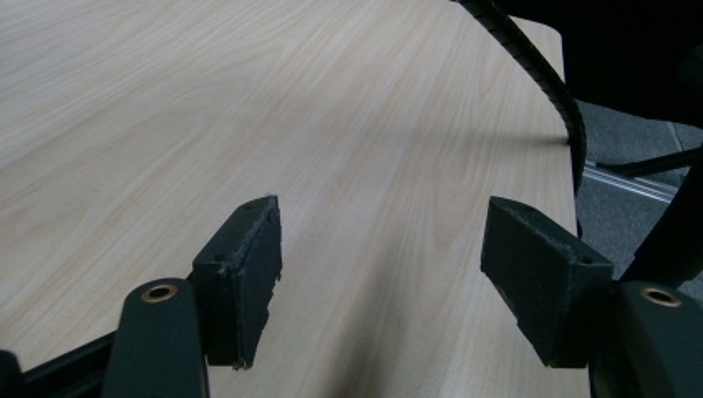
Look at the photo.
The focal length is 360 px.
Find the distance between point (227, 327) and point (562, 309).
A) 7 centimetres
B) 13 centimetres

A)

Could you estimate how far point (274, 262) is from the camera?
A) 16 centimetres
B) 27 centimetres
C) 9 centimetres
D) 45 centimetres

C)

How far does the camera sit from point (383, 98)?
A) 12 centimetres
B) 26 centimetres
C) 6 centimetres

B)

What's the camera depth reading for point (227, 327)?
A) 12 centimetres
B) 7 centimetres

B)

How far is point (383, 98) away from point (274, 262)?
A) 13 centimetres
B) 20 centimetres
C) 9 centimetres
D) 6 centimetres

B)

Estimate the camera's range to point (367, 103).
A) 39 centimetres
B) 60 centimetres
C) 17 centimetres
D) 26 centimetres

D)

